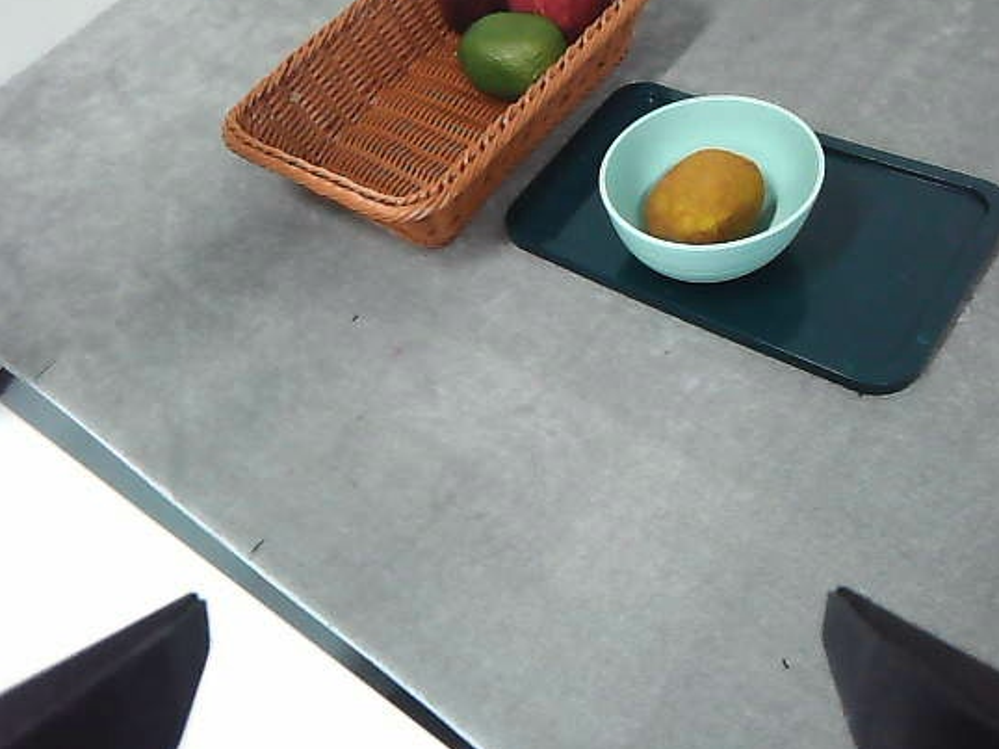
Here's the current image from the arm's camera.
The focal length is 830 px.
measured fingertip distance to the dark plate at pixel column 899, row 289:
40.8 cm.
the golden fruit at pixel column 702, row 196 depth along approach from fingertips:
36.8 cm.
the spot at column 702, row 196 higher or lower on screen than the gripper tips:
Higher.
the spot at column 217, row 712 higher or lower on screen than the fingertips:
Lower.
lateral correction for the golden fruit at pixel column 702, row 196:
10.2 cm right.
